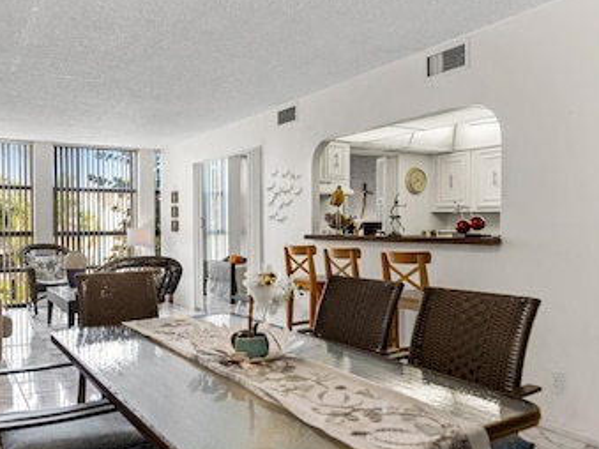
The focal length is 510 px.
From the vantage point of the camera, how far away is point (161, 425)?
132cm

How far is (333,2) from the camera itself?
124 inches

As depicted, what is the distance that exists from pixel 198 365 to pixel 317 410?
2.09ft

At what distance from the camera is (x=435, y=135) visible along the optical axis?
7014mm

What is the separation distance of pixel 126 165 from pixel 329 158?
406 centimetres

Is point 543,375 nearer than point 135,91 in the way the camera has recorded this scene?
Yes

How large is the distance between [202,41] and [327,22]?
0.89 meters

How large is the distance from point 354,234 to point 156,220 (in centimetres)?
476

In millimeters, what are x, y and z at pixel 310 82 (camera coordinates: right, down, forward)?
(53, -1299, 4784)

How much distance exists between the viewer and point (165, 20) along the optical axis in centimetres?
319

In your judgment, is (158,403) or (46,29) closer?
(158,403)

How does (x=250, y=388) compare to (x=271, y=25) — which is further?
(x=271, y=25)

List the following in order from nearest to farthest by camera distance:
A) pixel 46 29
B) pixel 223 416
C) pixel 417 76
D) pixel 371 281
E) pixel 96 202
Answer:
pixel 223 416, pixel 371 281, pixel 46 29, pixel 417 76, pixel 96 202

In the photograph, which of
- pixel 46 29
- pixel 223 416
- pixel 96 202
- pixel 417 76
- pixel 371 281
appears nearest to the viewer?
pixel 223 416

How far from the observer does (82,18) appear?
3.05 metres

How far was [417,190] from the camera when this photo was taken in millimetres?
7412

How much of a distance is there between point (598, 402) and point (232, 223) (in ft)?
17.3

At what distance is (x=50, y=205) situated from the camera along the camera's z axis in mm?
7558

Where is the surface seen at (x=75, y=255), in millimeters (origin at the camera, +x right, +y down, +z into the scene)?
(-3263, 448, 6842)

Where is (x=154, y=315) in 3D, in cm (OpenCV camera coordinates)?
(-89, 56, 295)

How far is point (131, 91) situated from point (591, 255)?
3895 mm

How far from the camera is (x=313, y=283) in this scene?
456 centimetres

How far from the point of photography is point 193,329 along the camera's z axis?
2453 millimetres
